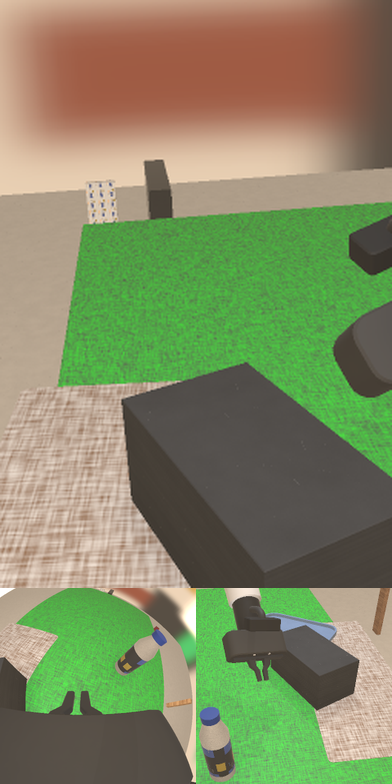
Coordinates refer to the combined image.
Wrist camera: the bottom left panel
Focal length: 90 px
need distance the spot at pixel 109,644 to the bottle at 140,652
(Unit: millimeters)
My estimate is 133 mm.
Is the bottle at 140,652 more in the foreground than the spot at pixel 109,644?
yes
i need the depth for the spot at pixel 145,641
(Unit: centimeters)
About 14.6 cm.
